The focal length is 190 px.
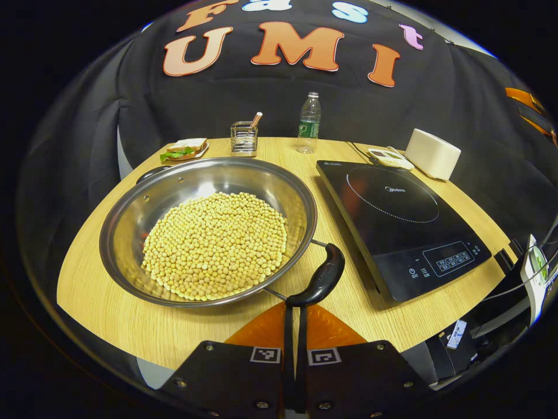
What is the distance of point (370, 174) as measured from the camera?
36.3 centimetres

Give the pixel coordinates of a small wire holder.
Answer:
[244,137]

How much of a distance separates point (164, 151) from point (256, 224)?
59.6 cm

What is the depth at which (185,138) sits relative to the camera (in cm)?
77.5

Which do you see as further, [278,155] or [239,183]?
[278,155]

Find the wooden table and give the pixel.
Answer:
(114,303)

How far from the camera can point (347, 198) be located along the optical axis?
28.1 cm

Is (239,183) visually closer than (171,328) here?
No

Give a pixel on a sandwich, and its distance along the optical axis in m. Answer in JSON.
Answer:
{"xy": [183, 149], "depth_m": 0.484}

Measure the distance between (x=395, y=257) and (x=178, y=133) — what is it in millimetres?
987

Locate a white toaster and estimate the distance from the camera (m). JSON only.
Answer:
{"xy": [433, 154], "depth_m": 0.455}

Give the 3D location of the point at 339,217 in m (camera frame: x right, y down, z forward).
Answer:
(0.107, 0.017, 0.317)

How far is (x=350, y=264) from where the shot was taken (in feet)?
0.763

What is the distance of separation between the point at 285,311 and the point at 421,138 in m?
0.772

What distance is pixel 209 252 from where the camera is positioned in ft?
0.745

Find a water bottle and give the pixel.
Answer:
(308, 123)

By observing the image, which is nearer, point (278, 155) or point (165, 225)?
point (165, 225)

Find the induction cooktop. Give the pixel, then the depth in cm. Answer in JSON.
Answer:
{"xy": [402, 223], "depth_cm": 23.3}

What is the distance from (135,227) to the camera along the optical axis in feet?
0.722

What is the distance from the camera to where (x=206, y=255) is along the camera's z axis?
0.729ft

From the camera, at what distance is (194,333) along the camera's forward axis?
144 millimetres

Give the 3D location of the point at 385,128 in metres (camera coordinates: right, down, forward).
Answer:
(0.529, -0.475, 0.746)

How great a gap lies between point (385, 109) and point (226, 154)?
772 millimetres
